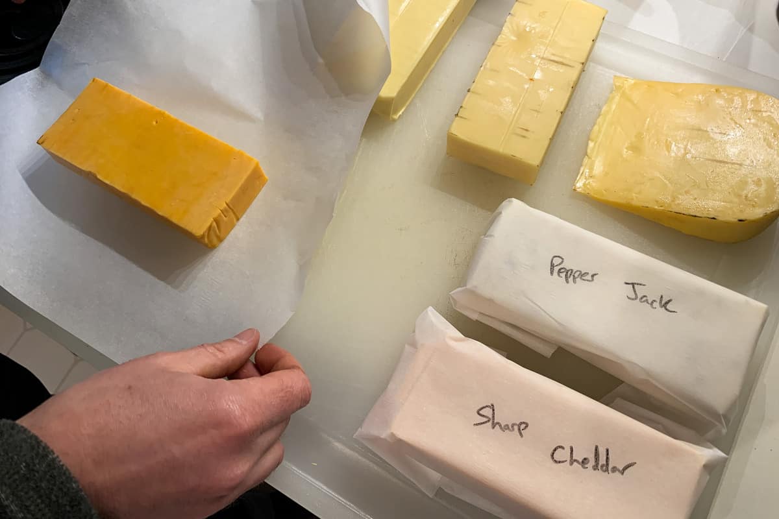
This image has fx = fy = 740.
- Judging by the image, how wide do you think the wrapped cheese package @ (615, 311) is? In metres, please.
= 0.065
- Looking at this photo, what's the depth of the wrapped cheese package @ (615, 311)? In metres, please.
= 0.400
